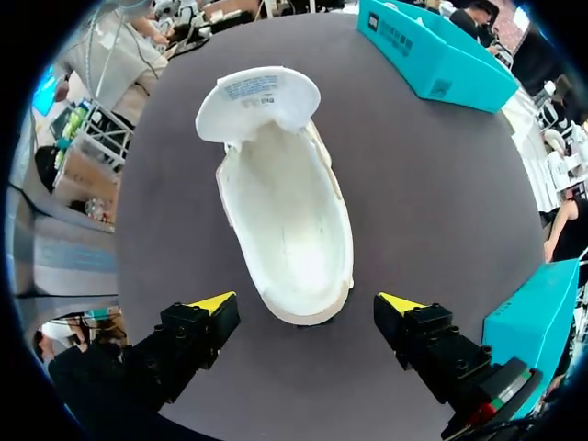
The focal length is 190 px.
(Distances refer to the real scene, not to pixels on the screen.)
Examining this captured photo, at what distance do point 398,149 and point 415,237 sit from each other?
5.06 inches

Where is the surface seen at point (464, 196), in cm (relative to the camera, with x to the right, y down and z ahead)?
(24.4, -4.7, 22.5)

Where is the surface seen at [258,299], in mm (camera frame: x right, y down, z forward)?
(-58, 87, 215)

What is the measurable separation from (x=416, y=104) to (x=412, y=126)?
68 millimetres

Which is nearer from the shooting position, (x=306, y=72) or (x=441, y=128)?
(x=441, y=128)

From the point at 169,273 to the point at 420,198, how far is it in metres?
0.370

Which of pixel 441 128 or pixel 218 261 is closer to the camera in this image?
pixel 218 261

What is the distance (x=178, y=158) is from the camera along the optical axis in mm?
262

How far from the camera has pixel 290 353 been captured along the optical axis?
20.1 centimetres

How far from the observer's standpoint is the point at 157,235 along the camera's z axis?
0.238 meters

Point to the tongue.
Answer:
(256, 99)

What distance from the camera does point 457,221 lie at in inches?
8.63

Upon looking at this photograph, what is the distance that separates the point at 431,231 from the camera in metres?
0.220

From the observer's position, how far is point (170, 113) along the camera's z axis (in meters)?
0.291

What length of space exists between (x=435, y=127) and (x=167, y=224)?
0.467m

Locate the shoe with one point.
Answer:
(285, 210)

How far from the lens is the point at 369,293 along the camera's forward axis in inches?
8.30

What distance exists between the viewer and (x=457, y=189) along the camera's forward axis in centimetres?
22.8

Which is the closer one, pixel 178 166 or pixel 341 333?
pixel 341 333
